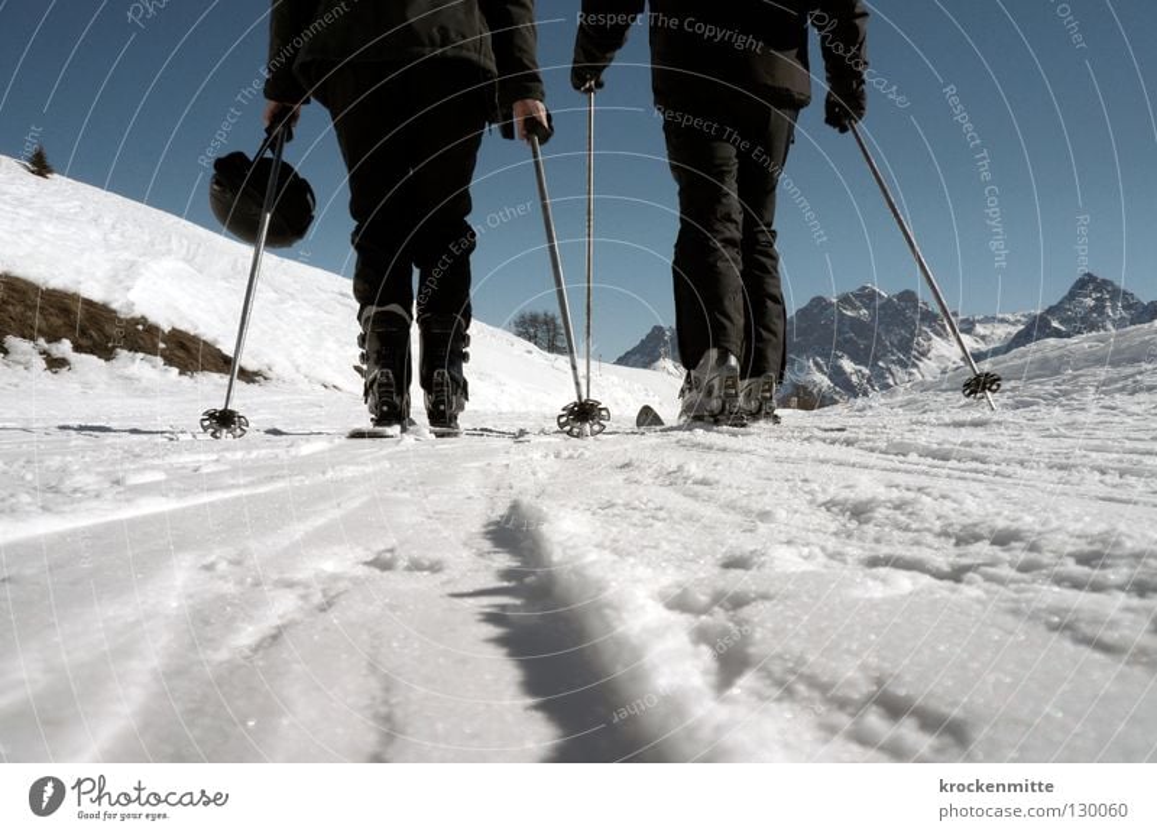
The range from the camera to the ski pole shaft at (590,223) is 267.4 centimetres.
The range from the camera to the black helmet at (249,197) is 219.7 centimetres.
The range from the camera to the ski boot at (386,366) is 213.2 centimetres.
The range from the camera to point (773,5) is 206.9 centimetres.
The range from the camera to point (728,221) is 206.6 centimetres.
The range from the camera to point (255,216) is 222.7 centimetres.
